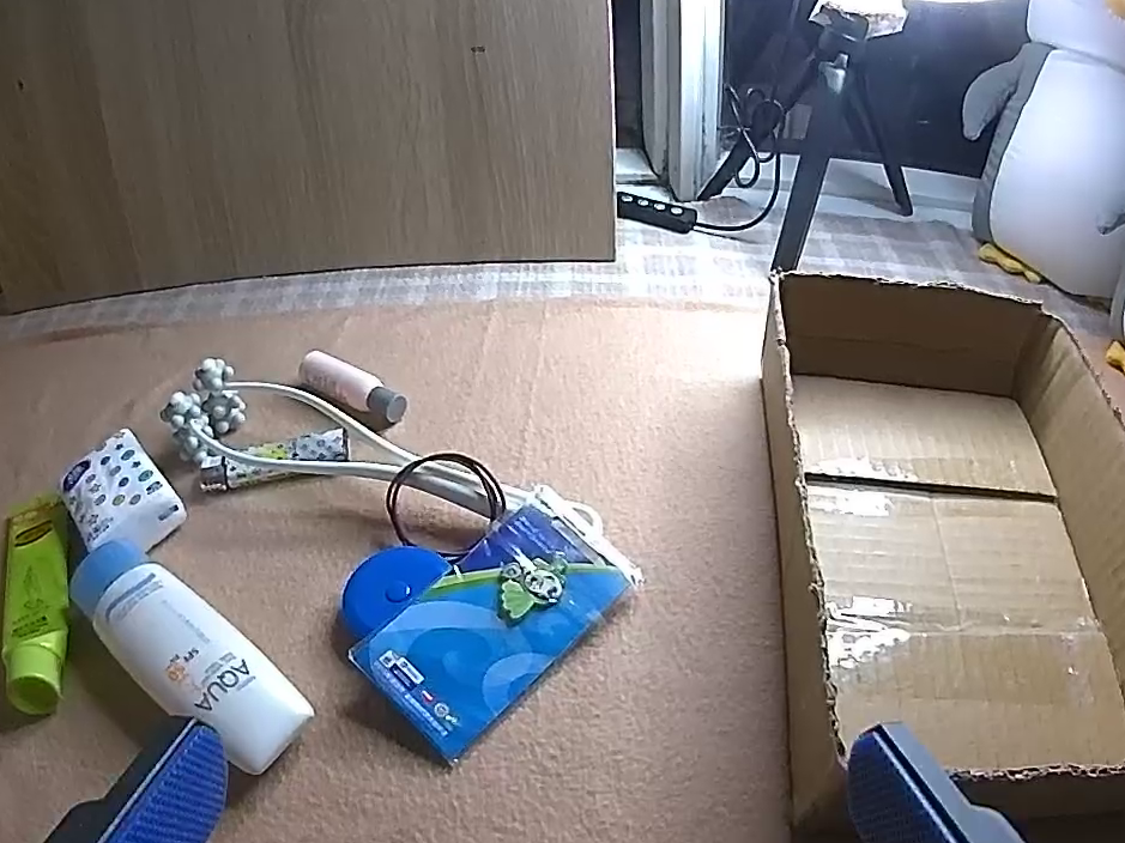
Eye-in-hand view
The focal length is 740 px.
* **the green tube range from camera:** 34.3 cm
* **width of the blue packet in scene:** 5.6 cm
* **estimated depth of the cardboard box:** 29.3 cm
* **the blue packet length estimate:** 10.4 cm
